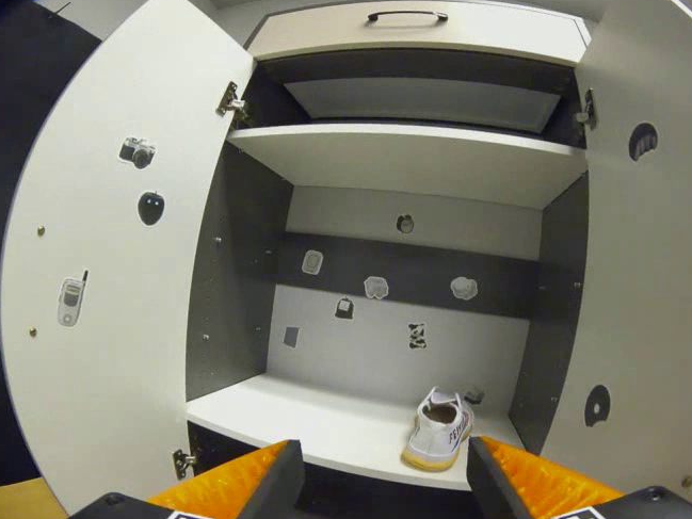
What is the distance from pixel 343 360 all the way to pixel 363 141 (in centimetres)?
44.8

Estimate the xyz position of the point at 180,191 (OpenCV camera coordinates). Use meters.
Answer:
(-0.199, -0.096, 0.370)

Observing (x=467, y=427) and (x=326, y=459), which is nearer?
(x=326, y=459)

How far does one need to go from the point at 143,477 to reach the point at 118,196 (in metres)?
0.383

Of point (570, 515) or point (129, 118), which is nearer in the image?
point (570, 515)

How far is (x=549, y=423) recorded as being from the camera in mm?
303

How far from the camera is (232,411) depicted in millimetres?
438

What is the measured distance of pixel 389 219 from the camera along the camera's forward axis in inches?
25.71

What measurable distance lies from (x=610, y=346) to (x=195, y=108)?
522 mm

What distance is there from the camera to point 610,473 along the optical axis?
0.143 m

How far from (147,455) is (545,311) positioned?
609 millimetres

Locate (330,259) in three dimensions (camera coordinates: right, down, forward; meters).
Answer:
(-0.032, 0.000, 0.675)

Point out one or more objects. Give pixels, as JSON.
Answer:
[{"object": "handle", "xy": [406, 14]}]

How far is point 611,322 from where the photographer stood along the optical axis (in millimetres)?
224

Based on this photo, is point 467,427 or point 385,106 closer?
point 467,427

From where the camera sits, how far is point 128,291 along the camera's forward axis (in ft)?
1.020

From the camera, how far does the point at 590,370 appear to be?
24.1 centimetres

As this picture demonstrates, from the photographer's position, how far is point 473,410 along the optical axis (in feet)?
1.757
